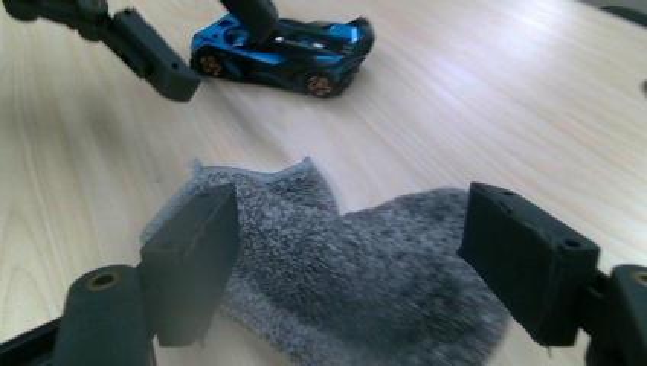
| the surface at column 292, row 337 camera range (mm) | 139 |
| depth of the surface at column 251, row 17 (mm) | 191 |
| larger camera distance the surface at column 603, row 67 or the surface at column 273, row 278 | surface at column 603, row 67 |
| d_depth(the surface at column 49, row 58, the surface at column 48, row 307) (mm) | 125 |
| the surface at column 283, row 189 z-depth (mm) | 179 |
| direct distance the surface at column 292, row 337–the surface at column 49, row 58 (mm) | 319 |
